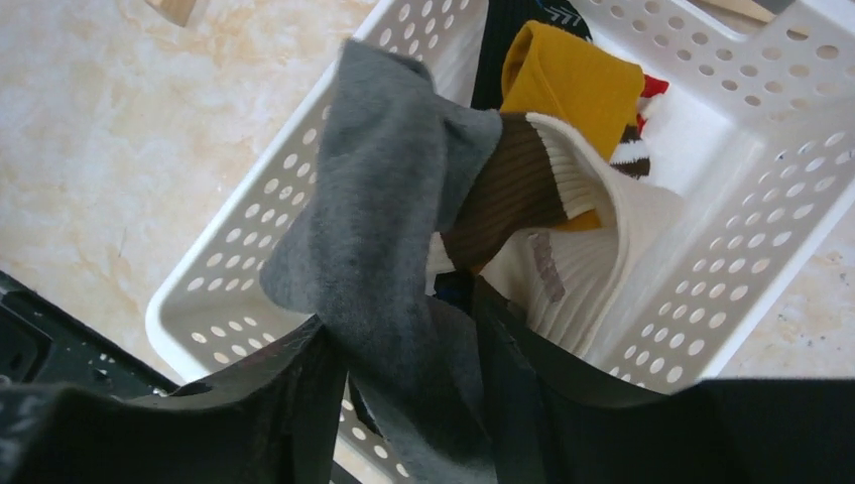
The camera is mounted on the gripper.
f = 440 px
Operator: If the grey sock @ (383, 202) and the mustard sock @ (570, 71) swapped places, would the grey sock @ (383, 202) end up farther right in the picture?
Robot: Yes
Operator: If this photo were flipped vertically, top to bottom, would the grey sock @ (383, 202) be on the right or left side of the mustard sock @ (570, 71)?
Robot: Left
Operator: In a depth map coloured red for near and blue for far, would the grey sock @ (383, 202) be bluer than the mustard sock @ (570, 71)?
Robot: No
